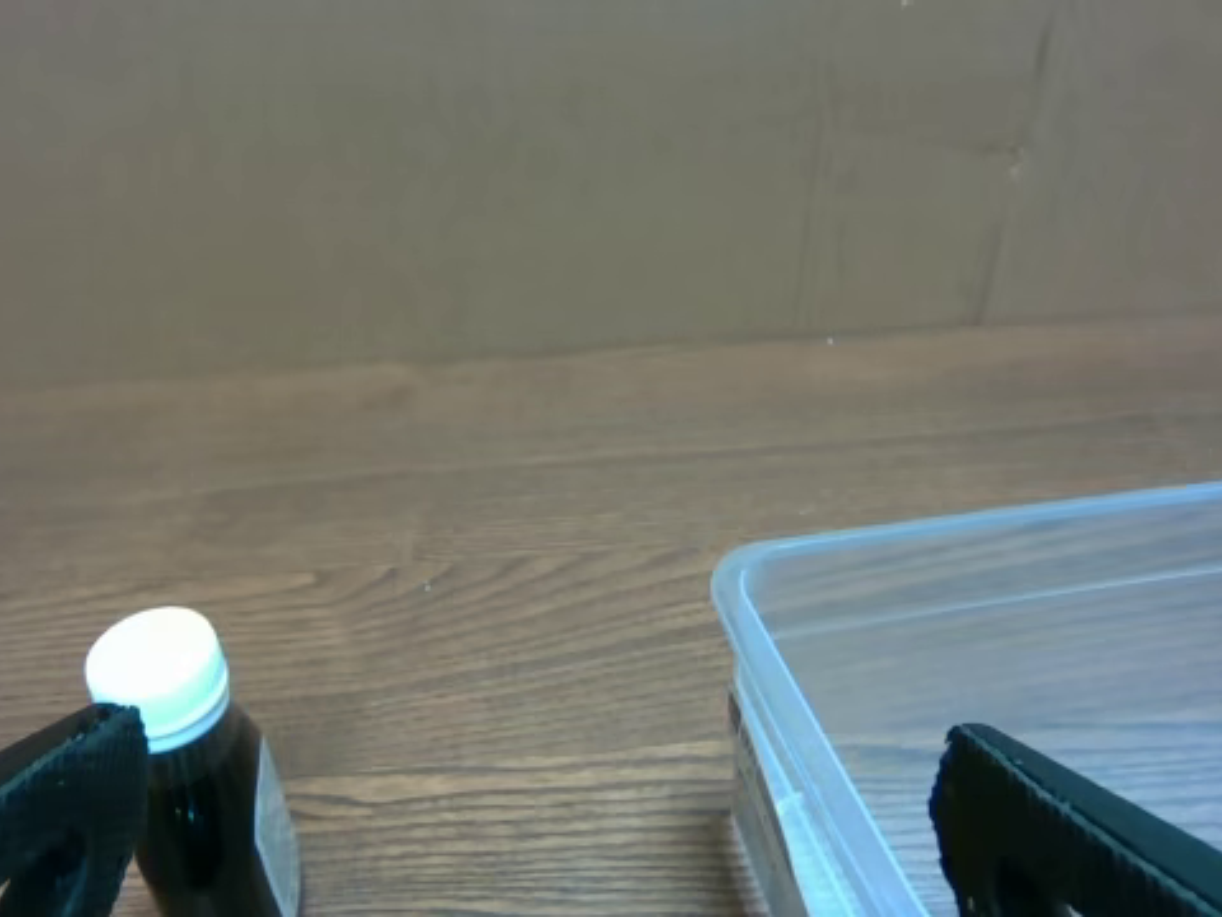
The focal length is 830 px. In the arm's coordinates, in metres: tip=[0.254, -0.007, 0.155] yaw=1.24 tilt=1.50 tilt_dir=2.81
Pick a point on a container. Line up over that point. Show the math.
Container: pixel (1121, 625)
Where the gripper would land: below the picture
Offset right in the picture: about 0.192 m
Offset up in the picture: about 0.144 m
Picture right, in the arm's axes = (cos(yaw), sin(yaw)) = (cos(1.24), sin(1.24)) = (0.325, 0.946)
Picture up, in the arm's axes = (-sin(yaw), cos(yaw)) = (-0.946, 0.325)
Move = offset right * picture right + offset up * picture up = 0.192 * (0.325, 0.946) + 0.144 * (-0.946, 0.325) = (-0.074, 0.228) m
Goal = tip + move = (0.254, -0.007) + (-0.074, 0.228) = (0.180, 0.221) m
Distance to move = sqrt((-0.074)^2 + 0.228^2) = 0.240 m
Already lined up (within 0.02 m)? 0.240 >= 0.02, so no
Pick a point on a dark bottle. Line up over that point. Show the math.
Dark bottle: pixel (215, 844)
Where the gripper would land: below the picture
Offset right in the picture: about -0.083 m
Offset up in the picture: about 0.062 m
Picture right, in the arm's axes = (cos(yaw), sin(yaw)) = (cos(1.24), sin(1.24)) = (0.325, 0.946)
Picture up, in the arm's axes = (-sin(yaw), cos(yaw)) = (-0.946, 0.325)
Move = offset right * picture right + offset up * picture up = -0.083 * (0.325, 0.946) + 0.062 * (-0.946, 0.325) = (-0.086, -0.058) m
Goal = tip + move = (0.254, -0.007) + (-0.086, -0.058) = (0.168, -0.065) m
Distance to move = sqrt((-0.086)^2 + (-0.058)^2) = 0.104 m
Already lined up (within 0.02 m)? 0.104 >= 0.02, so no
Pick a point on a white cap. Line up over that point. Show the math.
White cap: pixel (159, 671)
Where the gripper would land: below the picture
Offset right in the picture: about -0.089 m
Offset up in the picture: about 0.075 m
Picture right, in the arm's axes = (cos(yaw), sin(yaw)) = (cos(1.24), sin(1.24)) = (0.325, 0.946)
Picture up, in the arm's axes = (-sin(yaw), cos(yaw)) = (-0.946, 0.325)
Move = offset right * picture right + offset up * picture up = -0.089 * (0.325, 0.946) + 0.075 * (-0.946, 0.325) = (-0.100, -0.060) m
Goal = tip + move = (0.254, -0.007) + (-0.100, -0.060) = (0.154, -0.067) m
Distance to move = sqrt((-0.100)^2 + (-0.060)^2) = 0.117 m
Already lined up (within 0.02 m)? 0.117 >= 0.02, so no
